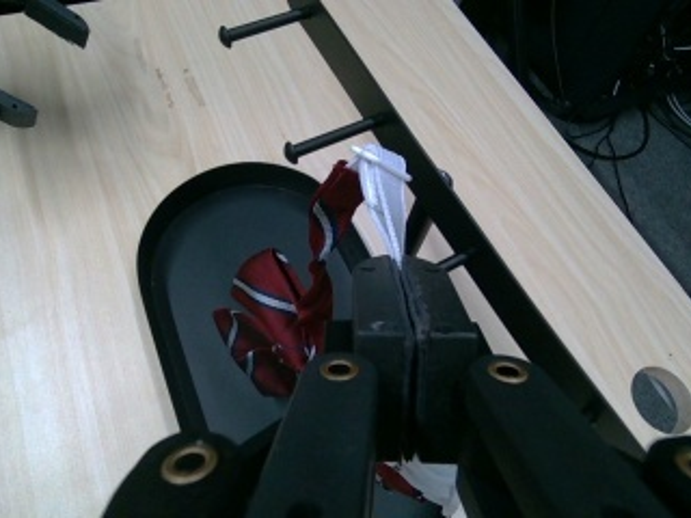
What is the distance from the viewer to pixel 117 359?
1.039 ft

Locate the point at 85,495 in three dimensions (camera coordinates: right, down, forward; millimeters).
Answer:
(-155, 141, 279)

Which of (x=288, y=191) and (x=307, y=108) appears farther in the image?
(x=307, y=108)

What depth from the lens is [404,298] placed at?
0.090m

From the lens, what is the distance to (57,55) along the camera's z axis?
433 mm

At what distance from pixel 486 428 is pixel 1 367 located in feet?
1.140

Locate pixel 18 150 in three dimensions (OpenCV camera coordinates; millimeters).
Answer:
(-266, -89, 381)

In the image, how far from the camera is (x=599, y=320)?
37.3 centimetres

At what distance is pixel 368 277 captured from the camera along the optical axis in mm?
96

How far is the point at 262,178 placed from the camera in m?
0.375

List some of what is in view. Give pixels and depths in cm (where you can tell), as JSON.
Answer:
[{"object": "rack peg", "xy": [329, 137], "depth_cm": 18.2}, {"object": "red striped tie", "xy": [273, 314]}]

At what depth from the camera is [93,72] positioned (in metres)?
0.428

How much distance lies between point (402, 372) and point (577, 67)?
1.463m

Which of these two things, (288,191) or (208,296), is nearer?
(208,296)

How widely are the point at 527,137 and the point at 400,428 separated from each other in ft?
1.427

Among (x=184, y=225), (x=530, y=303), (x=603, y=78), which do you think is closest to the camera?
(x=530, y=303)

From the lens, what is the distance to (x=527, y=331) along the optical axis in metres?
0.160

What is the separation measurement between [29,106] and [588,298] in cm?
43.4
